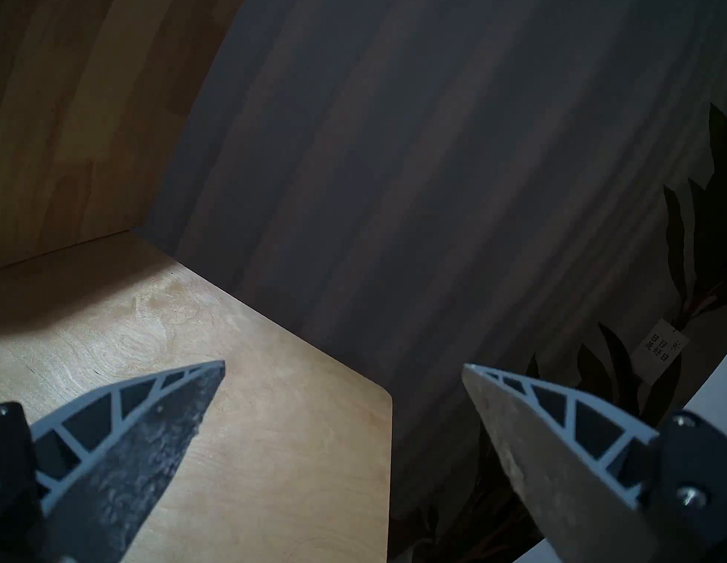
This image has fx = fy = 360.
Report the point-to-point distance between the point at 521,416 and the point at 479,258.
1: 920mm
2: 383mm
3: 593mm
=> 1
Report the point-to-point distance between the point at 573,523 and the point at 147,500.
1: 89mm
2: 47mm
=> 1
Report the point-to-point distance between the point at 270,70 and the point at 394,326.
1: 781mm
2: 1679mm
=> 1
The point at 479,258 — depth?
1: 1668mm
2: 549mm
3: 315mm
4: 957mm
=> 4
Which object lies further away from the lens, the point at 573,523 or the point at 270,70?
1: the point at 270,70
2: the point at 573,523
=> 1
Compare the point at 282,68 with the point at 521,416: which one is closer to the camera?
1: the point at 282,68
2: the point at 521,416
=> 2
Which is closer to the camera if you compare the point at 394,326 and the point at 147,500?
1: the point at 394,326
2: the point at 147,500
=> 2
